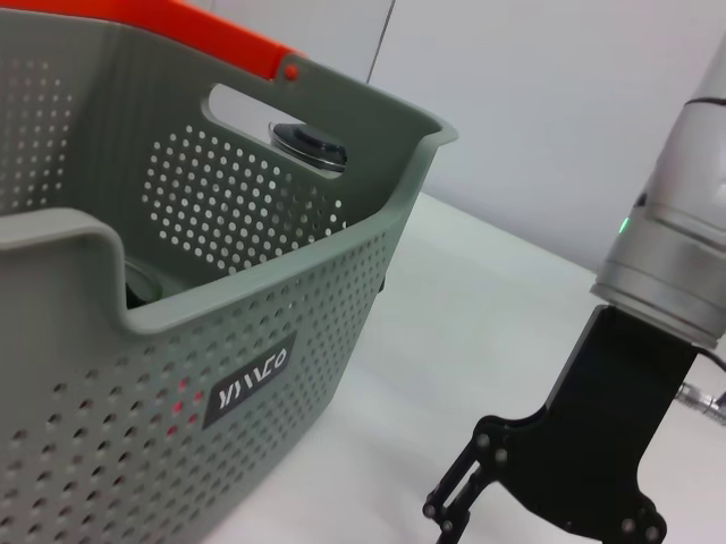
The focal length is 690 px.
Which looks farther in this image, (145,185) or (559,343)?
(559,343)

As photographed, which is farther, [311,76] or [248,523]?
[311,76]

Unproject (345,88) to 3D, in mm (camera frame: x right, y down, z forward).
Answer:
(-6, -113, 418)

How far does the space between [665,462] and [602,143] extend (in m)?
0.445

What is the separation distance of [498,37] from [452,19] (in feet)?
0.208

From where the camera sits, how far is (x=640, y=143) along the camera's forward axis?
0.821 meters

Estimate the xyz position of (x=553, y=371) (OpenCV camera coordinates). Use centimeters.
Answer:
(16.7, 8.0, 58.8)

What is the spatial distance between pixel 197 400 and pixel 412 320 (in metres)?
0.359

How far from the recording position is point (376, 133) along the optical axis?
415 mm

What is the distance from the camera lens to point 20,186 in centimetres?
44.2

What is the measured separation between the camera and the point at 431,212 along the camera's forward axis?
866mm

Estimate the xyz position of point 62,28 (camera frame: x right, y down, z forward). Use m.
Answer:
(-0.174, -0.148, 0.416)

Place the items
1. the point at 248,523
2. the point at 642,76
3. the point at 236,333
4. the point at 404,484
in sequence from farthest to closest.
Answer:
the point at 642,76 → the point at 404,484 → the point at 248,523 → the point at 236,333

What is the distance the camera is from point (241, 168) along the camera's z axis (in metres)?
0.463

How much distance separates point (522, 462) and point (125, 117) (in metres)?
0.338

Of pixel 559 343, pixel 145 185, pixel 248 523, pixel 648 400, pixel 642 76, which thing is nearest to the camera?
pixel 648 400

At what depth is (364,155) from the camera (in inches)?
16.65

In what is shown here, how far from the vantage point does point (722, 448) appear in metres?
0.563

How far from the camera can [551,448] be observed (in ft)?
0.983

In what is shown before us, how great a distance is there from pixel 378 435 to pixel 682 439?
276mm

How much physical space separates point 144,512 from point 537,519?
10.01 inches

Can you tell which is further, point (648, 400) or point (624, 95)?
point (624, 95)

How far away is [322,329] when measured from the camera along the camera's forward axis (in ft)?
1.073
